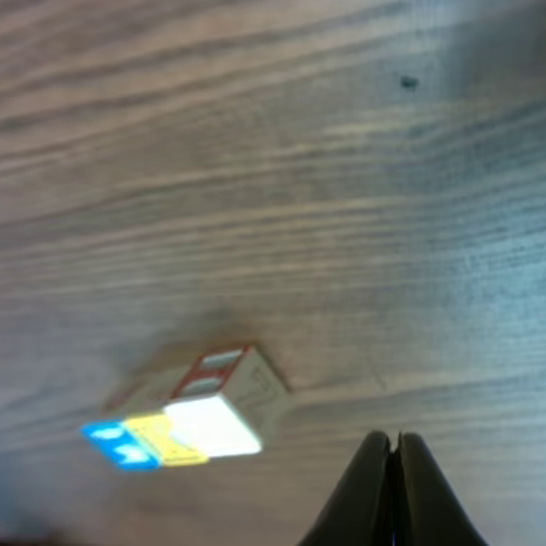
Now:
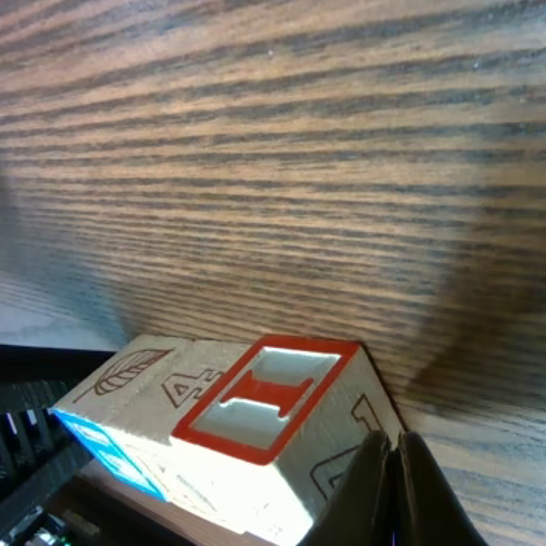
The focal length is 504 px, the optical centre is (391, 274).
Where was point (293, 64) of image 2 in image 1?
[201, 234]
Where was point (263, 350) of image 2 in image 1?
[202, 360]
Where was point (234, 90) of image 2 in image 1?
[176, 244]
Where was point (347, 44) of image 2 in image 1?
[220, 227]
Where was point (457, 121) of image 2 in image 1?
[264, 249]
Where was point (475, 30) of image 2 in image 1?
[262, 223]
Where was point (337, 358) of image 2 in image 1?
[240, 352]
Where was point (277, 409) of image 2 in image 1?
[215, 380]
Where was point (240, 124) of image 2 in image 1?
[180, 256]
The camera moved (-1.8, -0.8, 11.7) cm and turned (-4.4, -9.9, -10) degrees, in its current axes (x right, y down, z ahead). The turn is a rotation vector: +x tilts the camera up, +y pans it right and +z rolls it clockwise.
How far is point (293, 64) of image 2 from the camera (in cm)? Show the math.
Same point in image 1: (201, 234)
Lens distortion: small
Corrected for the turn = (201, 234) rotated by (4.4, 9.9, 10) degrees = (306, 174)
Shift in y = 174 - 64 = 110 px
Pixels from centre = 174 - 274 = -100 px
Depth = (focal length × move down - pixels from centre × move ahead) / shift = (504 × (-0.8) - (-100) × 11.7) / 110 = (-403.2 - (-1170)) / 110 = 766.8 / 110 = 7.0 cm
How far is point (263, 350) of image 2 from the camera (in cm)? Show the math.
Same point in image 1: (202, 360)
Lens distortion: small
Corrected for the turn = (202, 360) rotated by (4.4, 9.9, 10) degrees = (289, 293)
Shift in y = 293 - 350 = -57 px
Pixels from centre = 293 - 274 = 19 px
Depth = (focal length × move down - pixels from centre × move ahead) / shift = (504 × (-0.8) - 19 × 11.7) / (-57) = (-403.2 - 222.3) / (-57) = -625.5 / (-57) = 11.0 cm
